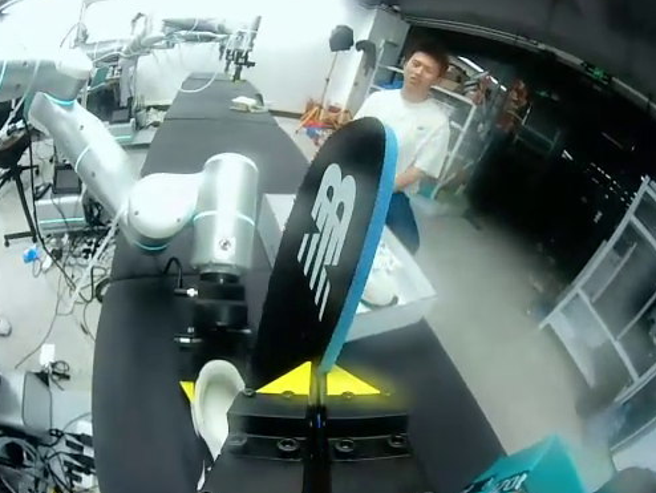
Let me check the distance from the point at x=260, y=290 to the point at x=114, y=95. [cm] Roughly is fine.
342 cm

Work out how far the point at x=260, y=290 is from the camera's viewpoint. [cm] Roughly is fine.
57 cm

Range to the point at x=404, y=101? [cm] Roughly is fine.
122 cm

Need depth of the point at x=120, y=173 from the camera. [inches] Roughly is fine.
14 in

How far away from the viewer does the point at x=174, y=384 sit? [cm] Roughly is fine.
36 cm

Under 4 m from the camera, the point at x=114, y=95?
yes

